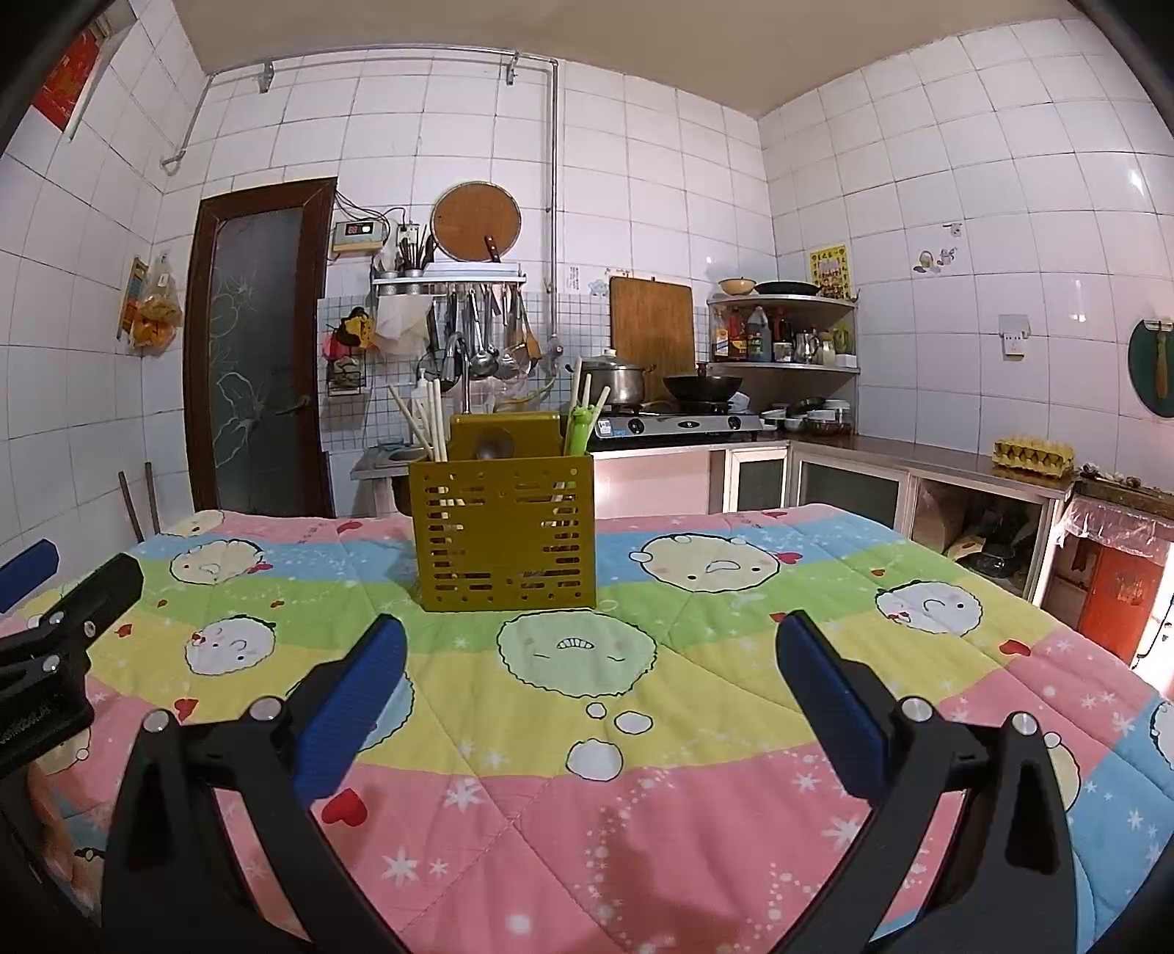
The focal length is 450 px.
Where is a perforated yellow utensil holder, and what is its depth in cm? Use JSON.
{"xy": [504, 532], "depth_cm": 36.2}
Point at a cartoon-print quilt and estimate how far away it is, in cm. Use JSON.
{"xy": [660, 734], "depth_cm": 21.7}
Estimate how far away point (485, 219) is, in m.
1.58
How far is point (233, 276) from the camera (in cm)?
124.6
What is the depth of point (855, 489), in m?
1.38
